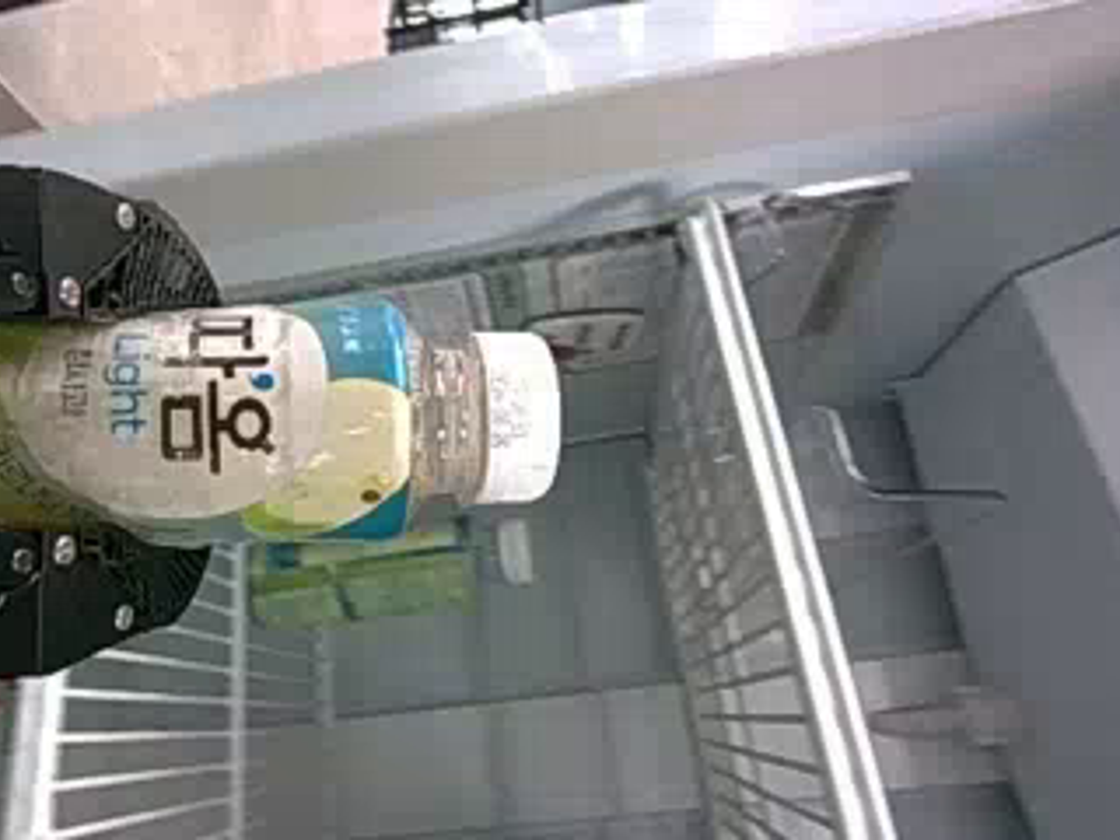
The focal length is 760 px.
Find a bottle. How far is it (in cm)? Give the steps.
Position in the image: (243, 425)
Edges: (186, 313), (196, 544)
Size in pixels = √((196 - 186)² + (544 - 313)²) = 231 px
Real size ≈ 4.6 cm
Distance = focal length × real size / size in pixels = 760 × 4.6 / 231 = 15.1 cm
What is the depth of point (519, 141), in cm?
29.8
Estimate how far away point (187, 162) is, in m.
0.297
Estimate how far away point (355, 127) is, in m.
0.288
